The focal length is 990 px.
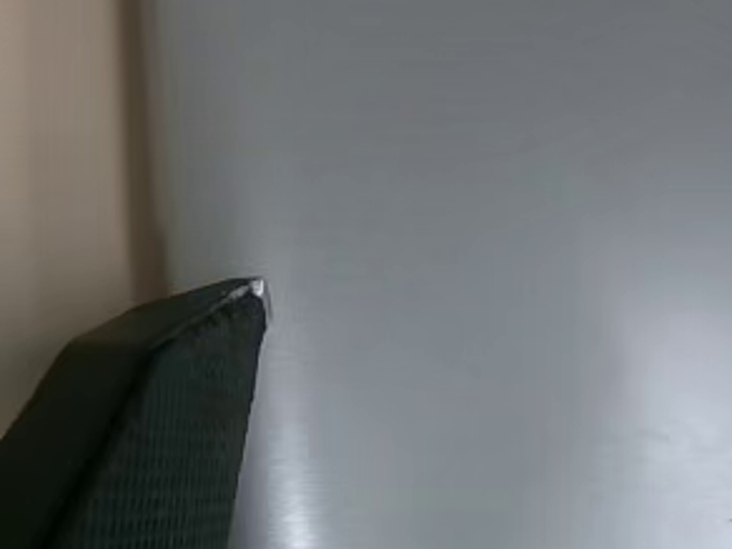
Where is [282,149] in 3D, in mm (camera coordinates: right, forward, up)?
(-9, 111, 14)

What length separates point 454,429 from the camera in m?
0.114

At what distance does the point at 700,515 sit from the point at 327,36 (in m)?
0.079

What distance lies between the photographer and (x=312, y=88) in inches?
4.52

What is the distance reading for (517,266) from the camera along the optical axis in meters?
0.125

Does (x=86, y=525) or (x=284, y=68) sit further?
(x=284, y=68)

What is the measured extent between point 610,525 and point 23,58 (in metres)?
0.087

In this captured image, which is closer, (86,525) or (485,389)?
(86,525)

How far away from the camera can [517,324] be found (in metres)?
0.122

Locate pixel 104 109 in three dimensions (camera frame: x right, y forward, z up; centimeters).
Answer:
(-2.9, 11.4, 1.8)

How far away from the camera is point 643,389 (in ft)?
0.429

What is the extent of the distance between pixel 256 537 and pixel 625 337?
0.189 ft

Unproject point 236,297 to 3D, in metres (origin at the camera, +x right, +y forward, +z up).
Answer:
(-0.012, 0.100, -0.002)

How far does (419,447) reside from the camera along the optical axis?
0.365 feet

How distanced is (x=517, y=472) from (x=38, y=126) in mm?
66

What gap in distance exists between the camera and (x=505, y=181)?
12.7cm

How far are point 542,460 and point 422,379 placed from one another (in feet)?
0.062

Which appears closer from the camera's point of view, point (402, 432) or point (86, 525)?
point (86, 525)

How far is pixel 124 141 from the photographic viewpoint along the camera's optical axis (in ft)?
0.374

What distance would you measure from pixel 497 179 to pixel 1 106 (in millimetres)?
58

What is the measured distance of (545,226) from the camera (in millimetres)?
129
